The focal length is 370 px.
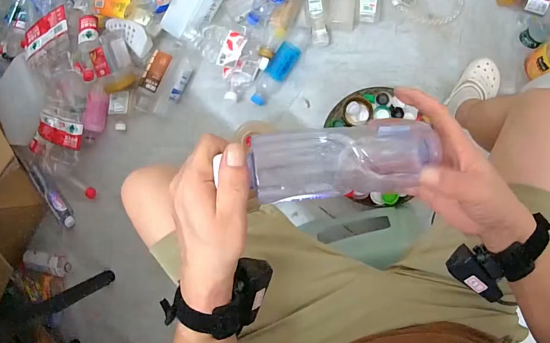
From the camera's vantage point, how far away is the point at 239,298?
1.055 feet

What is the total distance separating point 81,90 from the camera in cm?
89.8

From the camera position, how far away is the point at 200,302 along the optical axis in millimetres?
293

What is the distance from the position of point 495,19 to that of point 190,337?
3.306 feet

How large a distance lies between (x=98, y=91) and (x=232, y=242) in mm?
815

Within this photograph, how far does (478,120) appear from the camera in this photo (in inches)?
22.31

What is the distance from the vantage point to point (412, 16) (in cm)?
83.0

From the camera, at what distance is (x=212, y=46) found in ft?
2.779

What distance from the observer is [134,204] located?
0.468m

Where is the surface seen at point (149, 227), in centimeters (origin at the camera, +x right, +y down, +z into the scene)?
(-16.7, 7.2, 46.3)

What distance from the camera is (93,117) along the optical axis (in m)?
0.914

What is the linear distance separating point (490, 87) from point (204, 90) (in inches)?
28.25

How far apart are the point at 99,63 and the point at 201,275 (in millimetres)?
770

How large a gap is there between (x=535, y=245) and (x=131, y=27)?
0.961 metres

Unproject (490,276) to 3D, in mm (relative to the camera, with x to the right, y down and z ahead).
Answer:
(214, 105, 312)

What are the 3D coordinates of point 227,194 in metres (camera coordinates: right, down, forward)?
(-0.034, 0.017, 0.267)

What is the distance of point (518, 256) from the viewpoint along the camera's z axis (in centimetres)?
27.7
